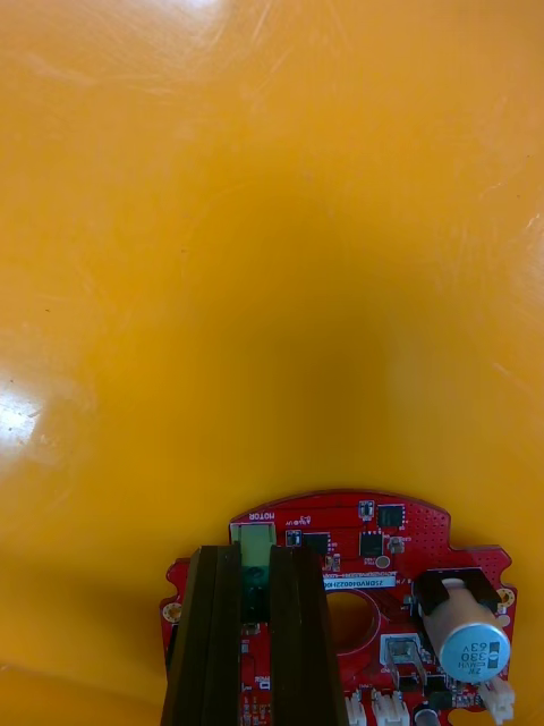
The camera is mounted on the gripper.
<question>Say the depth of pixel [381, 412]. [cm] Digits only.</question>
<answer>10.5</answer>
<question>I need to know which of pixel [128, 95] and pixel [377, 354] is farther from the camera.</question>
<answer>pixel [377, 354]</answer>
<question>Report the point-to-point distance between pixel [381, 412] and pixel [377, 354]. [cm] Digits only.</question>
<answer>1.5</answer>
